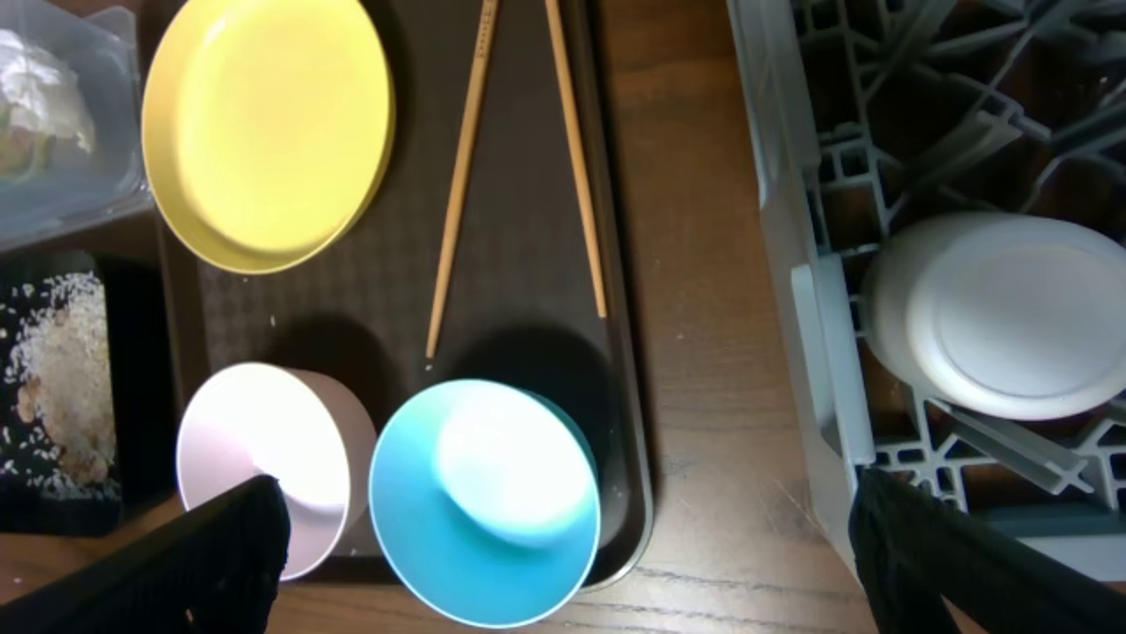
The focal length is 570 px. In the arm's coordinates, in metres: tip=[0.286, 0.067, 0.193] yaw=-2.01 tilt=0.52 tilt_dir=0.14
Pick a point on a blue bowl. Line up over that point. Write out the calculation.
Blue bowl: at (486, 520)
Where the gripper would land: (679, 385)
Error right in the picture ~ -0.104 m
Error up in the picture ~ -0.079 m
Picture right, in the arm's axes = (cos(yaw), sin(yaw)) = (cos(-2.01), sin(-2.01)) = (-0.425, -0.905)
Picture up, in the arm's axes = (-sin(yaw), cos(yaw)) = (0.905, -0.425)
Move = error right * picture right + error up * picture up = -0.104 * (-0.425, -0.905) + (-0.079) * (0.905, -0.425) = (-0.027, 0.128) m
Goal = tip + move = (0.286, 0.067) + (-0.027, 0.128) = (0.259, 0.195) m
Length of the move = sqrt((-0.027)**2 + 0.128**2) = 0.131 m
Lined up before the move (within 0.02 m)? 0.131 >= 0.02, so no
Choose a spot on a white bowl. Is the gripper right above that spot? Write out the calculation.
White bowl: at (275, 421)
Where the gripper would land: (679, 385)
Error right in the picture ~ -0.241 m
Error up in the picture ~ -0.031 m
Picture right, in the arm's axes = (cos(yaw), sin(yaw)) = (cos(-2.01), sin(-2.01)) = (-0.425, -0.905)
Picture up, in the arm's axes = (-sin(yaw), cos(yaw)) = (0.905, -0.425)
Move = error right * picture right + error up * picture up = -0.241 * (-0.425, -0.905) + (-0.031) * (0.905, -0.425) = (0.074, 0.231) m
Goal = tip + move = (0.286, 0.067) + (0.074, 0.231) = (0.360, 0.298) m
Length of the move = sqrt(0.074**2 + 0.231**2) = 0.243 m
Lined up (within 0.02 m)? 0.243 >= 0.02, so no
